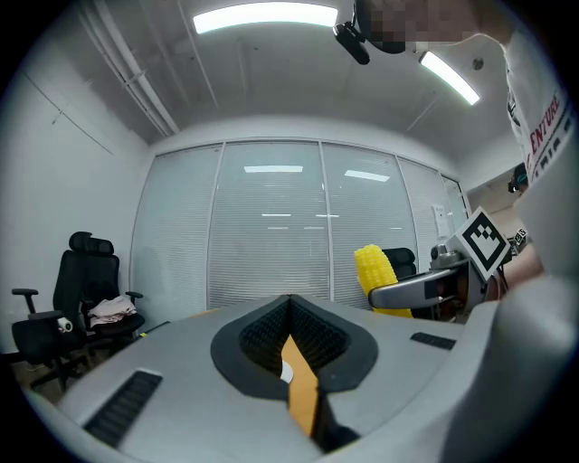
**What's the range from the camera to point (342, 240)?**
Roughly 118.0 cm.

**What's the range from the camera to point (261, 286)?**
Roughly 108.6 cm.

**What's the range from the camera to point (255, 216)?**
Roughly 119.7 cm.

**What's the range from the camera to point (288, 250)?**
Roughly 115.2 cm.

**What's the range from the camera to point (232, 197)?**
Roughly 122.4 cm.

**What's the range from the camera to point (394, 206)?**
Roughly 128.7 cm.

